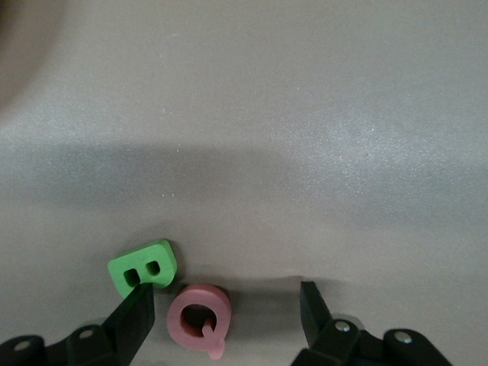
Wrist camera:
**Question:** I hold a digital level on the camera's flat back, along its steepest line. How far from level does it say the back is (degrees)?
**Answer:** 4 degrees

